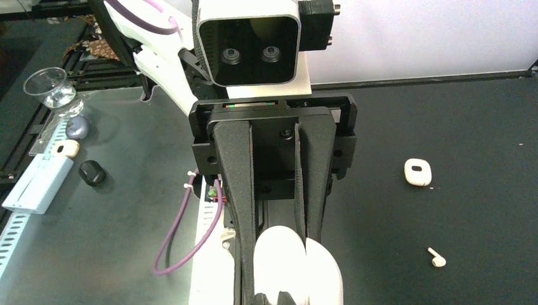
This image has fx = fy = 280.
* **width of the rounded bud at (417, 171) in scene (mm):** 48
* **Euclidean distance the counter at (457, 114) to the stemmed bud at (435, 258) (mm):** 338
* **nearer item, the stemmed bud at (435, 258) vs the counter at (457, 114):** stemmed bud
